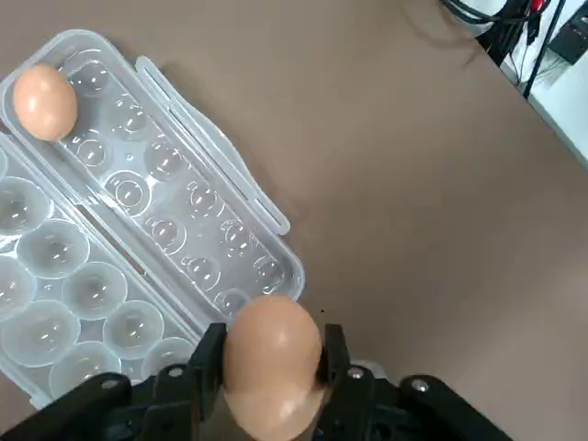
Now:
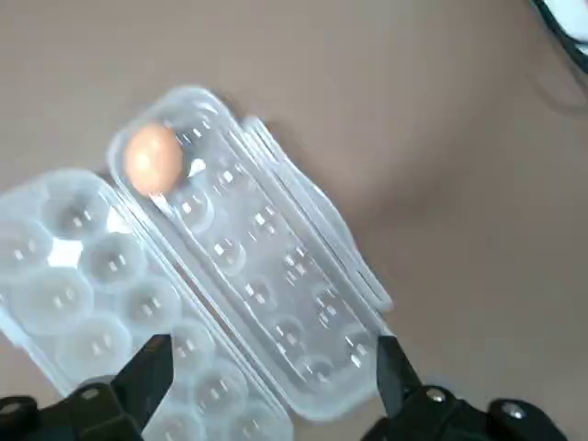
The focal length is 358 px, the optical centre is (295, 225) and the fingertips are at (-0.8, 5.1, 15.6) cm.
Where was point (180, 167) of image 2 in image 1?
[76, 111]
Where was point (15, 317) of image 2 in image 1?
out of view
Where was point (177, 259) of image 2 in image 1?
[81, 202]
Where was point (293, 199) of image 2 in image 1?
[189, 135]
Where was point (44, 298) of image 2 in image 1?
out of view
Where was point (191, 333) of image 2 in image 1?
[102, 275]
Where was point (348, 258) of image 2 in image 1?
[247, 187]
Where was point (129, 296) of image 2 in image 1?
[33, 242]
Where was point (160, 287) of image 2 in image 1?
[69, 233]
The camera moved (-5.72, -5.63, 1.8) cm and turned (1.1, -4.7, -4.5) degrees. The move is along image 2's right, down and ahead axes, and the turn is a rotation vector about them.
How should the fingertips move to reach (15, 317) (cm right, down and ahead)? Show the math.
Match in image 1: out of view, so can't triangulate
Estimated depth ≈ 26.2 cm
Right of the camera ≈ -20.8 cm
Down from the camera ≈ 6.8 cm
Offset = (right, down, depth) − fingertips = (-20.8, 6.8, 26.2) − (-0.8, 5.1, 15.6) = (-20.0, 1.7, 10.6) cm
Would closing now pinch that exact spot? no
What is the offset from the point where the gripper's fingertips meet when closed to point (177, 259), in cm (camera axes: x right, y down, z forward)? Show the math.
Match in image 1: (81, 202)
Lens distortion: small
Without the rotation = (81, 202) rotated by (-1.1, 4.7, 4.5) degrees = (121, 195)
Shift in y = 195 − 259 = -64 px
Pixels from centre = 195 − 225 = -30 px
Depth = (focal length × move down − pixels from centre × move ahead) / shift = (358 × (-5.63) − (-30) × 1.8) / (-64) = (-2015.54 − (-54)) / (-64) = -1961.54 / (-64) = 30.6 cm
Right of the camera = (x − centre x) × depth / focal length = (177 − 295) × 30.6 / 358 = -10.1 cm
Down from the camera = (y − centre y) × depth / focal length = (259 − 225) × 30.6 / 358 = 2.9 cm
Offset = (right, down, depth) − fingertips = (-10.1, 2.9, 30.6) − (-0.8, 5.1, 15.6) = (-9.3, -2.2, 15.0) cm
Would closing now pinch that exact spot? no
